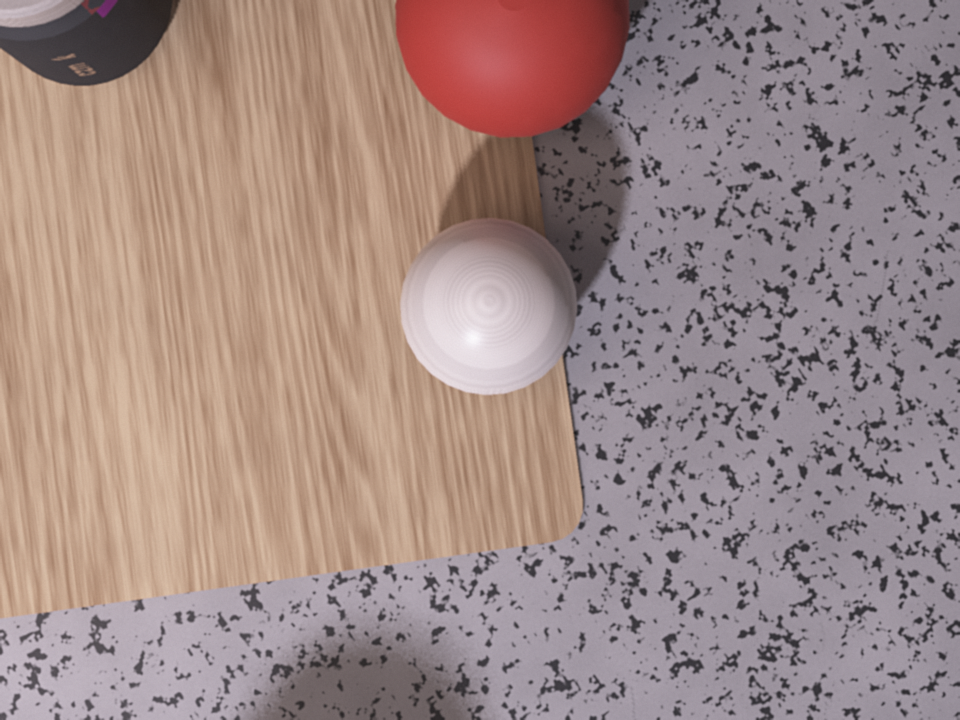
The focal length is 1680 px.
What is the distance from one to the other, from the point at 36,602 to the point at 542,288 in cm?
20.4

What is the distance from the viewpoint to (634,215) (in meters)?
0.571

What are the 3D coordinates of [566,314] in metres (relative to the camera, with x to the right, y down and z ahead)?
(0.027, -0.014, 0.526)

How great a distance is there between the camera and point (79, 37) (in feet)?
1.654

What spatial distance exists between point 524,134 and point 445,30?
46 millimetres

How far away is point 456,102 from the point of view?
0.521 m

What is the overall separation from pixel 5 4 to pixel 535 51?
154 mm

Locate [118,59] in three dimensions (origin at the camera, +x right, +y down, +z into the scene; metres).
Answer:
(-0.117, -0.098, 0.545)

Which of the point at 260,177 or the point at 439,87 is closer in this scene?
the point at 439,87

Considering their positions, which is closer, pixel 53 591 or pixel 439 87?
pixel 439 87

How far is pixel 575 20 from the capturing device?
50.6cm

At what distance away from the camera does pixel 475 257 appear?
1.693 ft

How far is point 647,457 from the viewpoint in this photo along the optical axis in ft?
1.868

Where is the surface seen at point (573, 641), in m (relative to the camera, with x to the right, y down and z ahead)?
(0.032, 0.095, 0.568)

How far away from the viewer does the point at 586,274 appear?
0.571 meters

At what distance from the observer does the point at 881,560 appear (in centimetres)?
56.8

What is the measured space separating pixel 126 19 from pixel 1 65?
0.241ft

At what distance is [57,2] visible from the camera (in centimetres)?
47.5

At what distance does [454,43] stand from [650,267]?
0.366ft

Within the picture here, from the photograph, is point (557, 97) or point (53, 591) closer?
point (557, 97)

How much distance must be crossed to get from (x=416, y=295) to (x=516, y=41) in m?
0.084
